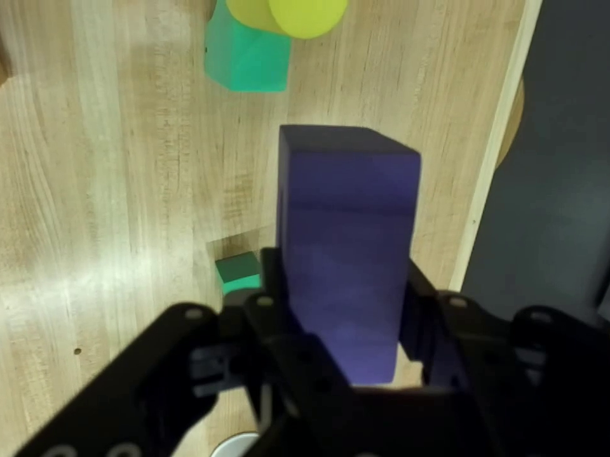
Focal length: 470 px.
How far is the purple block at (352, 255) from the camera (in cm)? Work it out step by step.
Actual size ≈ 3.9 cm
Edge pixels: (281, 253), (408, 258)
Size in the image = √((408 − 281)² + (258 − 253)²) = 127 px
Distance from the camera = focal length × actual size / size in the image = 470 × 3.9 / 127 = 14.4 cm
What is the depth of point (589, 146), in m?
1.889
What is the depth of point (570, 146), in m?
1.854
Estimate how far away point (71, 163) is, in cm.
35.3
